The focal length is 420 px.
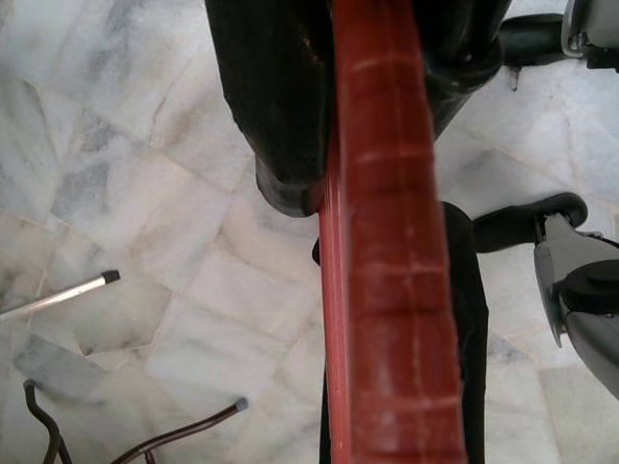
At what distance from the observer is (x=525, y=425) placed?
0.838 m

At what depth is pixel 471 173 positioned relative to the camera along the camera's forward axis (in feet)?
2.306

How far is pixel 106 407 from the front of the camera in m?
1.056

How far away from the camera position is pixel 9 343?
1050 mm

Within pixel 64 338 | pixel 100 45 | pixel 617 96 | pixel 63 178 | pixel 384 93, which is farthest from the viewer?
pixel 64 338

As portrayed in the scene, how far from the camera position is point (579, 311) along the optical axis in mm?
377

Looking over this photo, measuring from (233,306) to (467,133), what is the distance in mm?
562

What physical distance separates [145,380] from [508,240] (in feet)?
2.838

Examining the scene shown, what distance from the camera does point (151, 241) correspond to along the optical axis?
0.872 m

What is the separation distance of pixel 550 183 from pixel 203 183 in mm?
609

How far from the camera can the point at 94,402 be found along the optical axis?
1058 mm

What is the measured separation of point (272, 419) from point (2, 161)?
831mm

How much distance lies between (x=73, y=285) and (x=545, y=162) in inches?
36.69

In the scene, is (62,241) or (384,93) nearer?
(384,93)

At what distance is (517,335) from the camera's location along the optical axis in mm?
777

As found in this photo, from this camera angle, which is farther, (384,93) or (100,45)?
(100,45)

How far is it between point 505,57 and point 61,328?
109.4 centimetres

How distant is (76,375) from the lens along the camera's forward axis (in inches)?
40.91

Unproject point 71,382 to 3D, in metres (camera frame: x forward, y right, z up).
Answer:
(1.051, -0.616, -0.391)

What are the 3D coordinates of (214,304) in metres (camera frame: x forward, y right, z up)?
(0.890, -0.204, -0.155)

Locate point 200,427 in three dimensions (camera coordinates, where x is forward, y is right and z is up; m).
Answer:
(0.889, -0.237, -0.426)

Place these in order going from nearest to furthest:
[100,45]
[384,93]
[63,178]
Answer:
1. [384,93]
2. [100,45]
3. [63,178]
